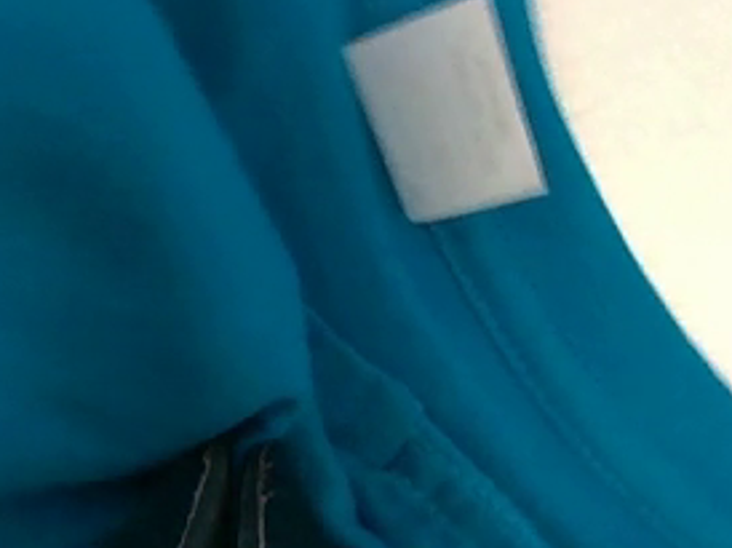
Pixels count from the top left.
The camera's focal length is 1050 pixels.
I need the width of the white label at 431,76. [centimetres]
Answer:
1.8 centimetres.
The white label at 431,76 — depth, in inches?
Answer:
5.1 inches.
